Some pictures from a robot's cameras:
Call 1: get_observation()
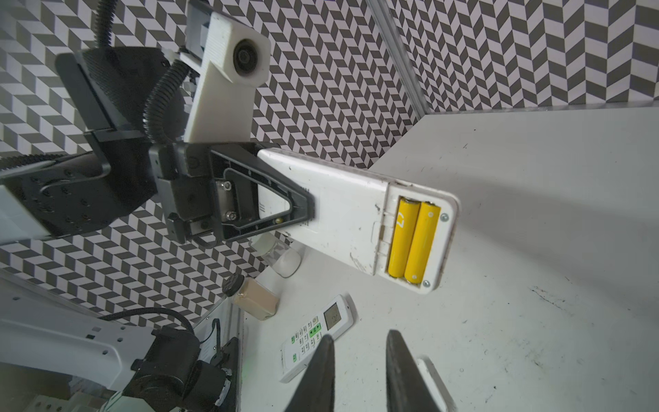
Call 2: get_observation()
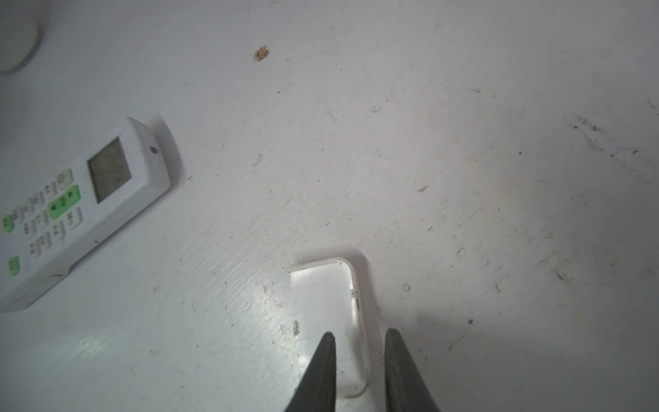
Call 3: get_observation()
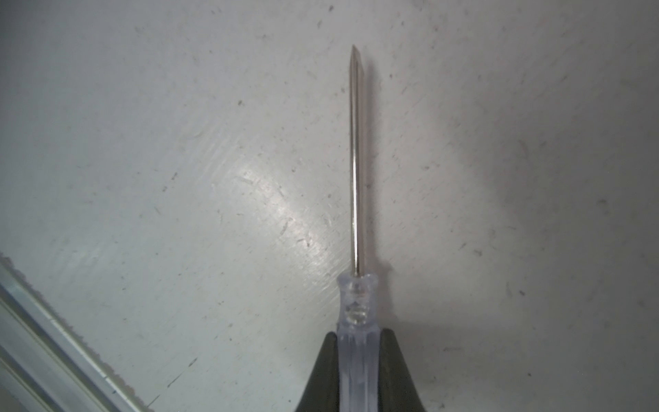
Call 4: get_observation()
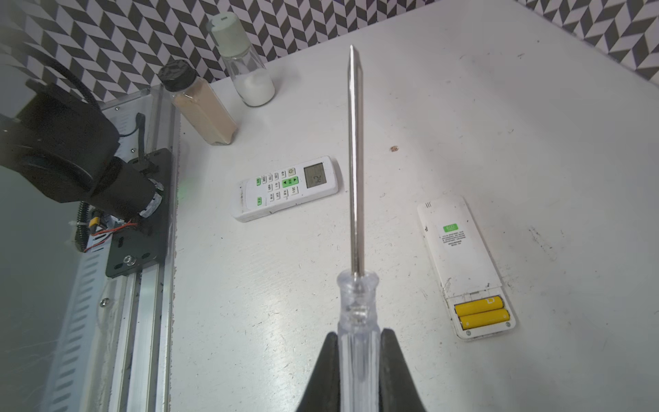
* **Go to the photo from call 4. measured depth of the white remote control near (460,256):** 245 millimetres.
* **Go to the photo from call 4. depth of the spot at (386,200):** 297 millimetres.
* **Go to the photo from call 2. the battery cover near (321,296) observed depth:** 106 millimetres.
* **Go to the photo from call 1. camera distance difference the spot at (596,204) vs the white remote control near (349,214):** 126 millimetres.
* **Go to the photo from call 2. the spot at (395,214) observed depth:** 117 millimetres.
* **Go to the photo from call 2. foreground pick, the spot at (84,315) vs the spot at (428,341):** The spot at (428,341).
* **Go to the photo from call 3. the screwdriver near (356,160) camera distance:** 81 millimetres.
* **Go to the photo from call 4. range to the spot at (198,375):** 232 millimetres.
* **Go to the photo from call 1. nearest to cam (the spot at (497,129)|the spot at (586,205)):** The spot at (586,205).
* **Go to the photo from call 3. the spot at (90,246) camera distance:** 106 millimetres.
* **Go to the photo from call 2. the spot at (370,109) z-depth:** 134 millimetres.
